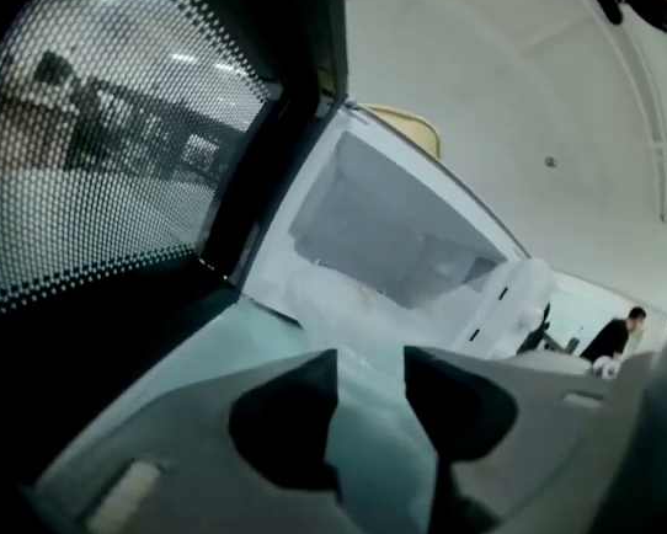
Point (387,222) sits 44 centimeters from the camera.
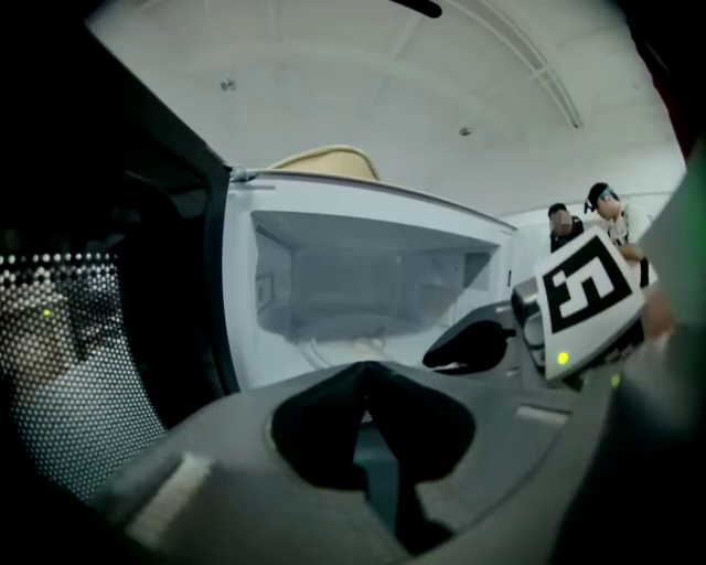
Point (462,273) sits 26 centimeters from the camera.
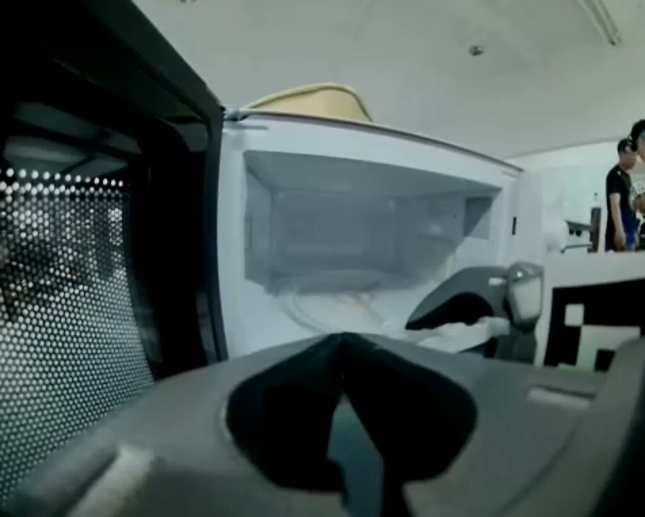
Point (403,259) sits 43 centimeters from the camera.
